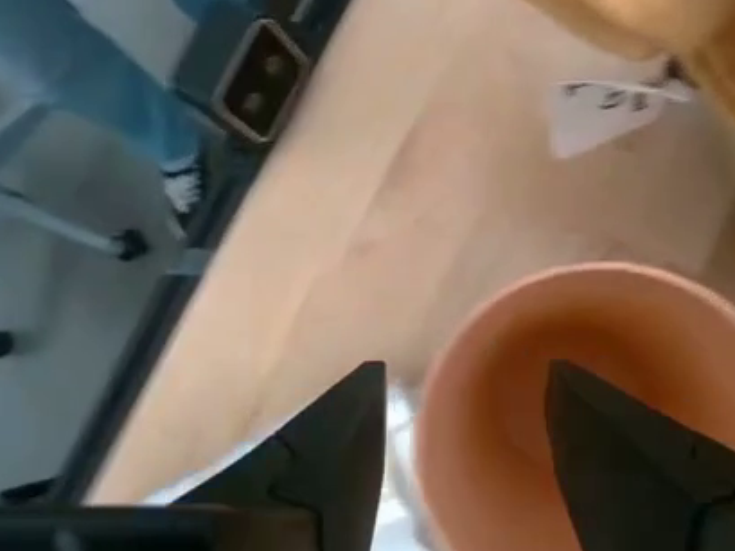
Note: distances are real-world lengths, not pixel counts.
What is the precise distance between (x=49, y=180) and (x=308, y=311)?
1.255 m

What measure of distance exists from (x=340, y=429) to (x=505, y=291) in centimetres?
5.7

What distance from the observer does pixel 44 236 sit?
1301mm

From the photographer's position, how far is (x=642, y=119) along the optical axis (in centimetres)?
16.8

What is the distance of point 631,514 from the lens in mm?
72

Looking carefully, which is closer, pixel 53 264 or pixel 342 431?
pixel 342 431

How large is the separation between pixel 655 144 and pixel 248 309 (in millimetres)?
195

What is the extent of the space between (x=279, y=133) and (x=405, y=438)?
0.501ft

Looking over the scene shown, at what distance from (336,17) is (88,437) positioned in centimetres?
23.8

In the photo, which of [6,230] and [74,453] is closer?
[74,453]

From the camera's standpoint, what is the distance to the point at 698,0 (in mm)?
111

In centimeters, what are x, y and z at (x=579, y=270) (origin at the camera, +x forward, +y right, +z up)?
(11.6, 4.4, 0.1)

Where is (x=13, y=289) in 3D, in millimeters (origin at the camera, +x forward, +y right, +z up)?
(1308, -757, -31)

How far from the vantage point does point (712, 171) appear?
0.229m

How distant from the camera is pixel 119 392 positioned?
11.48 inches

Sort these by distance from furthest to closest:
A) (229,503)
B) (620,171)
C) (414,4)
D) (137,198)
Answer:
1. (137,198)
2. (414,4)
3. (620,171)
4. (229,503)

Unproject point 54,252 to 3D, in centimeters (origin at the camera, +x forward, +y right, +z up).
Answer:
(129.0, -66.1, 4.9)

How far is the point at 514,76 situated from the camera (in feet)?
0.841

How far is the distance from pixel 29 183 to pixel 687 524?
1499 millimetres

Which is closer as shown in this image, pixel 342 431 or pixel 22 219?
pixel 342 431

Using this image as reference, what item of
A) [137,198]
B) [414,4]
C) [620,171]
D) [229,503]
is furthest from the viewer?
[137,198]

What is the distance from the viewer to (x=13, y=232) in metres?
1.324

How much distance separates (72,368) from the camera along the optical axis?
1245 mm
